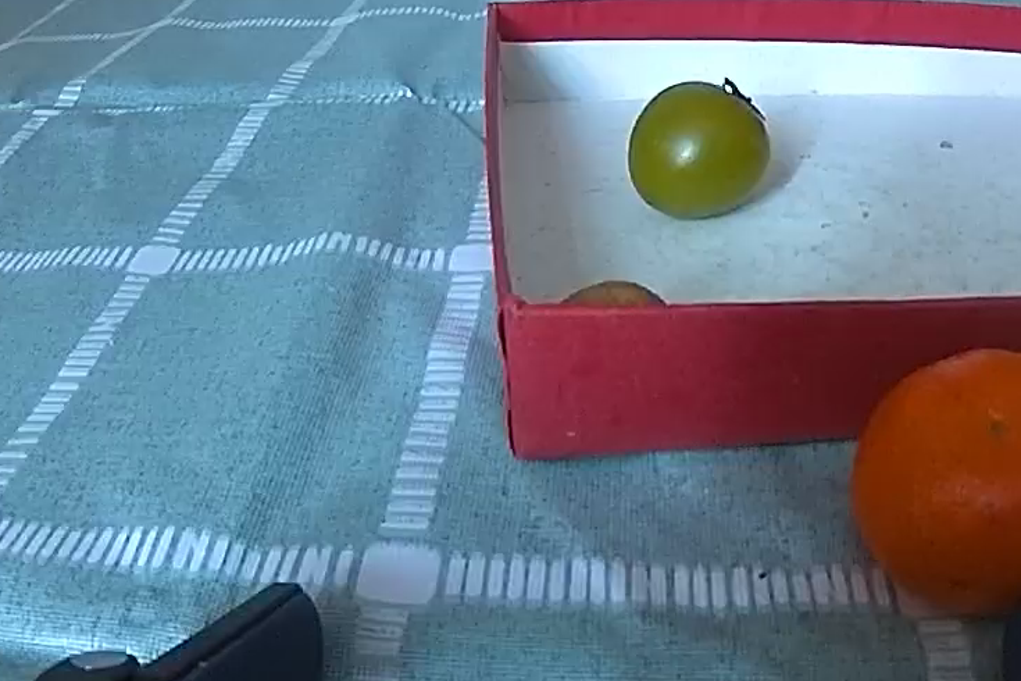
<question>To move the green fruit at (703, 138) farther from the middle of the picture, which way would it have to go, right or left?</question>
<answer>Right</answer>
<question>To bring the red box at (942, 145) to the middle of the view, should the image content be dragged right or left?</question>
<answer>Left</answer>
<question>If the picture stays fixed, which way must the frame move to put the green fruit at (703, 138) in the centre, left or right?</question>
<answer>Right</answer>
